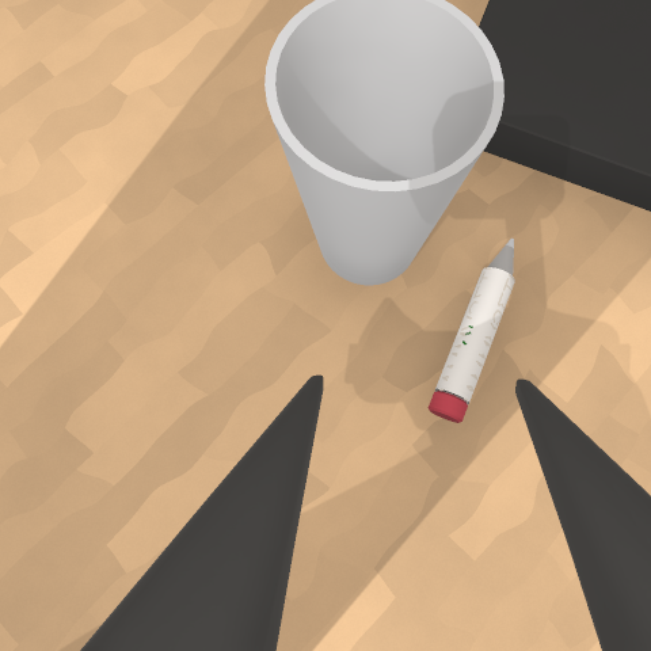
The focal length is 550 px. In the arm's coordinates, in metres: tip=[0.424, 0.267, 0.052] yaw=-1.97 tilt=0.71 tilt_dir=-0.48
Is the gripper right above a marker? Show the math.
Marker: at (474, 338)
Where the gripper would land if it went straight down: (389, 414)
Gap right in the picture ≈ 0.036 m
Gap up in the picture ≈ 0.034 m
Picture right, in the arm's axes = (cos(yaw), sin(yaw)) = (cos(-1.97), sin(-1.97)) = (-0.389, -0.921)
Picture up, in the arm's axes = (-sin(yaw), cos(yaw)) = (0.921, -0.389)
Move = gap right * picture right + gap up * picture up = 0.036 * (-0.389, -0.921) + 0.034 * (0.921, -0.389) = (0.017, -0.046) m
New position = tip + move = (0.424, 0.267) + (0.017, -0.046) = (0.441, 0.221) m
Distance to move = sqrt(0.017^2 + (-0.046)^2) = 0.049 m
Lined up (within 0.02 m)? 0.049 >= 0.02, so no
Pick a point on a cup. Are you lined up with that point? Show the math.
Cup: at (381, 122)
Where the gripper would land if it went straight down: (389, 414)
Gap right in the picture ≈ -0.009 m
Gap up in the picture ≈ 0.110 m
Picture right, in the arm's axes = (cos(yaw), sin(yaw)) = (cos(-1.97), sin(-1.97)) = (-0.389, -0.921)
Picture up, in the arm's axes = (-sin(yaw), cos(yaw)) = (0.921, -0.389)
Move = gap right * picture right + gap up * picture up = -0.009 * (-0.389, -0.921) + 0.110 * (0.921, -0.389) = (0.105, -0.035) m
New position = tip + move = (0.424, 0.267) + (0.105, -0.035) = (0.529, 0.232) m
Distance to move = sqrt(0.105^2 + (-0.035)^2) = 0.111 m
Lined up (within 0.02 m)? 0.111 >= 0.02, so no
